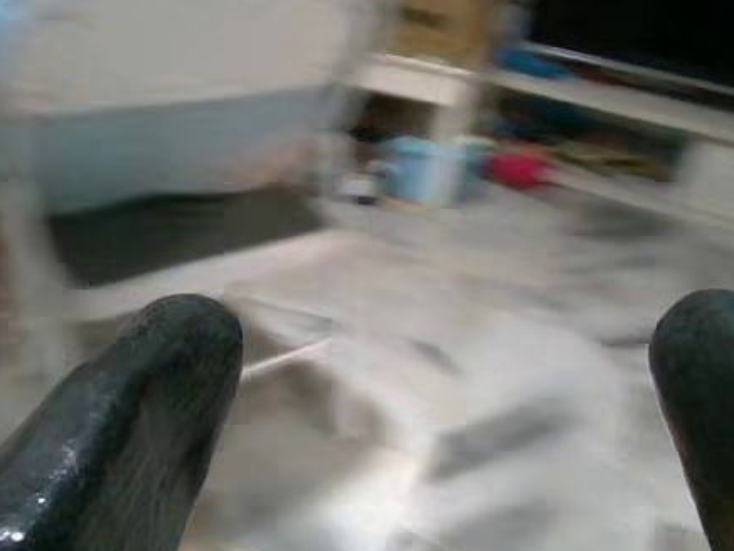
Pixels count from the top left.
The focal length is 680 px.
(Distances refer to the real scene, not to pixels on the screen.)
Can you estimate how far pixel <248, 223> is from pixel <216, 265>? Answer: Just about 8.5 cm.
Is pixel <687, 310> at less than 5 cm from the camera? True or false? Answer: false
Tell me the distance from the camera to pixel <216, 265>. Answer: Maybe 83.8 cm.
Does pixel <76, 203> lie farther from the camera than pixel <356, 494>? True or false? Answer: false
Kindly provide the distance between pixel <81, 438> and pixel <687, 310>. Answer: approx 8.1 cm
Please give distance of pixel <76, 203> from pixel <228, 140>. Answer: 19.6 cm or so.
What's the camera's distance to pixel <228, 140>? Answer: About 85.6 cm.
